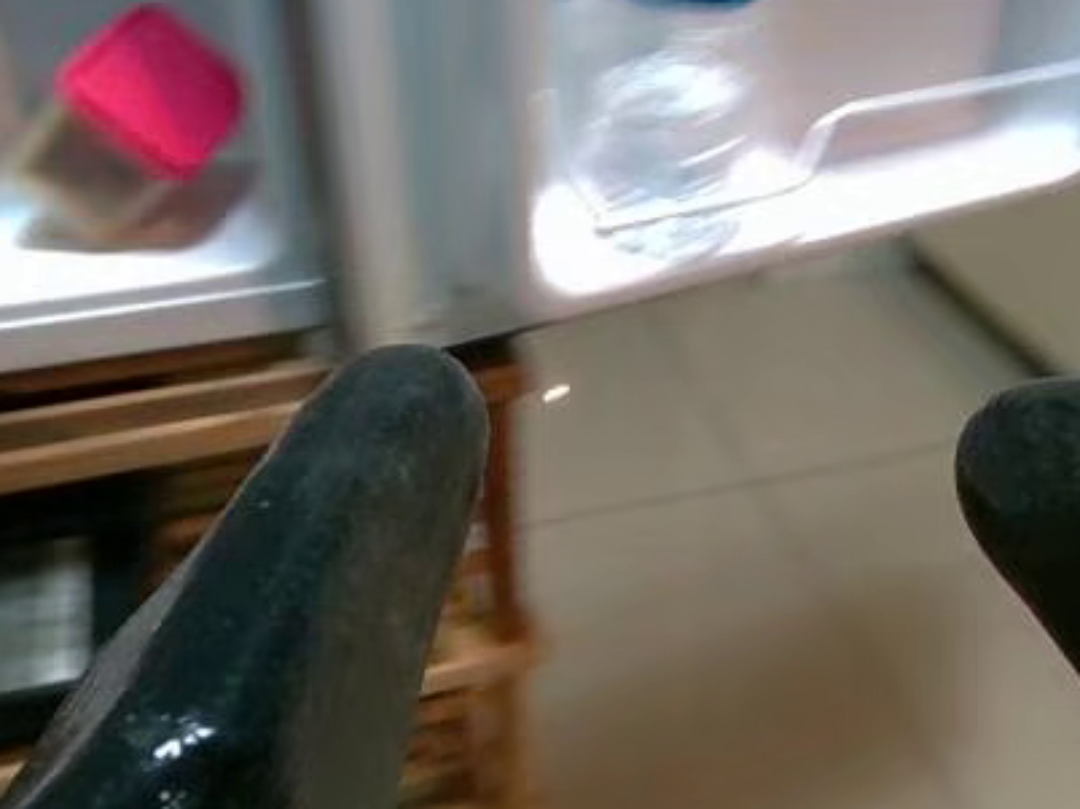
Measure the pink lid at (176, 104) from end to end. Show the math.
Physical size ~ 6.2 cm
Endpoints: (95, 38), (222, 142)
Apparent size = sqrt((222 - 95)**2 + (142 - 38)**2) = 164 px
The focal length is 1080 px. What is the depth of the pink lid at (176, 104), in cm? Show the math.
Distance = focal length * physical size / apparent size = 1080 * 6.2 / 164 = 40.8 cm
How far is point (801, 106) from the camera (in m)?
0.40
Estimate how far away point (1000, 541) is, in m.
0.10
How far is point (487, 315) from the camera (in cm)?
41.9
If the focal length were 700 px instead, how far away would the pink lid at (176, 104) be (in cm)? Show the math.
Distance = focal length * physical size / apparent size = 700 * 6.2 / 164 = 26.5 cm
